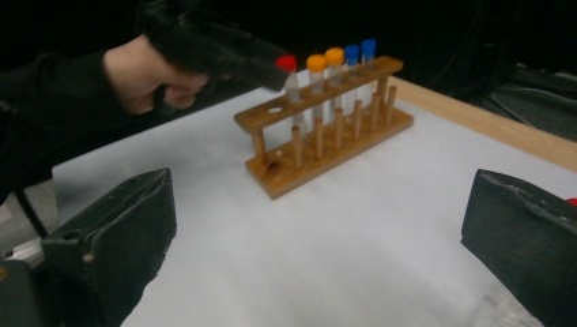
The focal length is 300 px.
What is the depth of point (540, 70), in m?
1.75
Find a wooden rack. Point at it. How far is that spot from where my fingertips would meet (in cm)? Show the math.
Where the fingertips would meet: at (311, 180), depth ≈ 11.2 cm
Wooden rack: at (285, 166), depth ≈ 36.1 cm
Forward = object depth − fingertip depth = 36.1 − 11.2 = 24.9 cm
Right of the fingertips ≈ -1.2 cm
Down from the fingertips ≈ -0.2 cm
Straight-line distance = √(forward² + right² + down²) = √(24.9² + (-1.2)² + (-0.2)²) = 24.9 cm
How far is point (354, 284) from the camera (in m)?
0.26
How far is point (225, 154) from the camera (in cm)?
41.7
